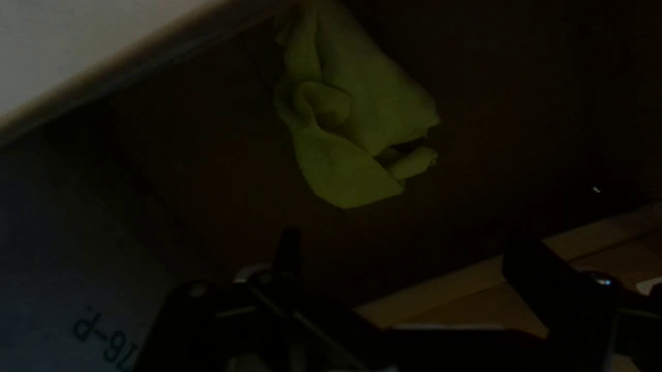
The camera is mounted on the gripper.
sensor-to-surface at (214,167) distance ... 0.424 metres
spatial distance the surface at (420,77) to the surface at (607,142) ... 0.213 metres
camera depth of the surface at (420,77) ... 0.385 metres
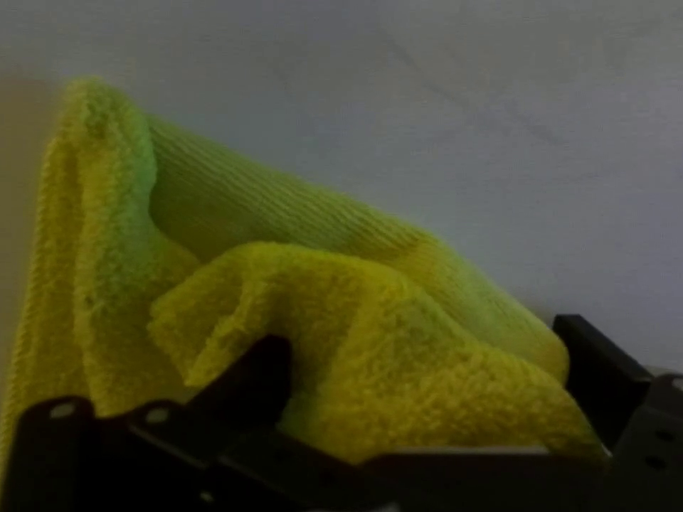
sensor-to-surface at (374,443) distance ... 0.122 metres
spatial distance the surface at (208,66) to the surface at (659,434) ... 0.131 metres
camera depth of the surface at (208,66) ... 0.140 metres
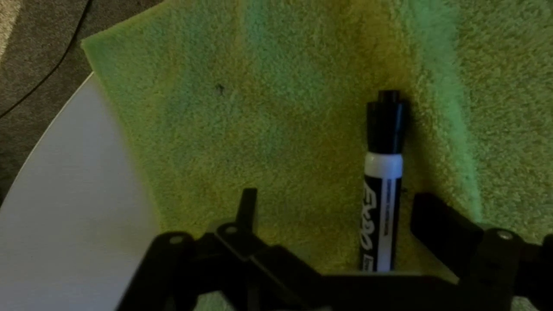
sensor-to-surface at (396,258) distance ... 0.170 metres
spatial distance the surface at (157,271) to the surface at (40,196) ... 0.223 metres
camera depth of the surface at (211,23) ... 0.175 metres
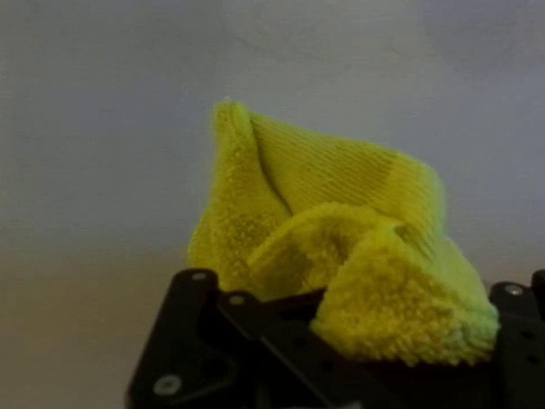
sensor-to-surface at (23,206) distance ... 0.283 metres
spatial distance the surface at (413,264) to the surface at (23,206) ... 0.270 metres
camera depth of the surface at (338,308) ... 0.107 metres
